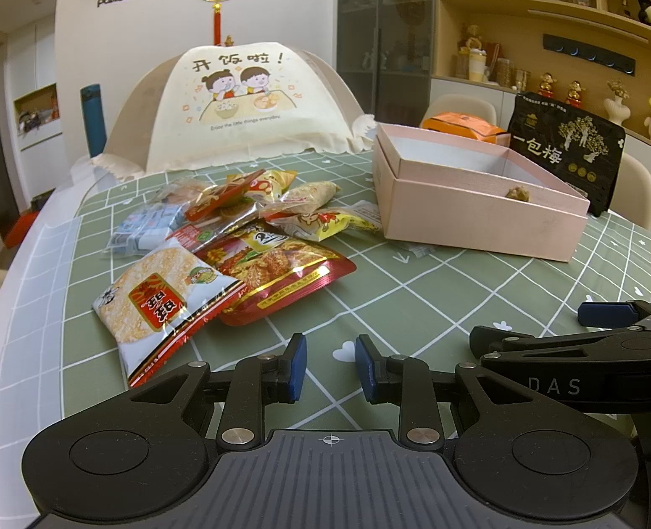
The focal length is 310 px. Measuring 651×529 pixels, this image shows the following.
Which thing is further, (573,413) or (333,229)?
(333,229)

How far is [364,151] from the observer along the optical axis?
527 millimetres

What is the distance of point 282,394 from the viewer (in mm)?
96

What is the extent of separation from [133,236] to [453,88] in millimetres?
1524

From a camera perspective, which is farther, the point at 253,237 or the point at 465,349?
the point at 253,237

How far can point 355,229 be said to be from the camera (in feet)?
0.94

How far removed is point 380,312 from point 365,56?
1986 mm

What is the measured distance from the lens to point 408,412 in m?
0.07

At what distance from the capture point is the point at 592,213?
0.37 m

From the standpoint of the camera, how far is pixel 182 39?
1.33 meters

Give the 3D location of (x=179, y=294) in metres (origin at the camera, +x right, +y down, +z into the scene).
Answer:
(-0.083, 0.017, 0.164)

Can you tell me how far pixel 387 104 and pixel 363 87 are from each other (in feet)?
0.77

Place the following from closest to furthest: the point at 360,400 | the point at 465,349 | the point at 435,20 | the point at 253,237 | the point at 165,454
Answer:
1. the point at 165,454
2. the point at 360,400
3. the point at 465,349
4. the point at 253,237
5. the point at 435,20

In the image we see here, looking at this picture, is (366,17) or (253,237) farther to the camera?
(366,17)

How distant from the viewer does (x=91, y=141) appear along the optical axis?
0.65 meters

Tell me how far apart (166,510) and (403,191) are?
9.12 inches

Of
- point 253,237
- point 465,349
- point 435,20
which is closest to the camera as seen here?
point 465,349

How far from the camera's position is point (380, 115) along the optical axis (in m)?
1.74

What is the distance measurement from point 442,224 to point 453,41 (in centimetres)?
162.3

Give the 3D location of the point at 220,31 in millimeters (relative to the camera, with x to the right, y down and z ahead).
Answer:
(-621, -1367, 1399)

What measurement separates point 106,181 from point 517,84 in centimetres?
163.1

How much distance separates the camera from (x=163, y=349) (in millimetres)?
147

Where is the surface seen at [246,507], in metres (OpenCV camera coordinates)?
(-0.013, 0.040, 0.040)
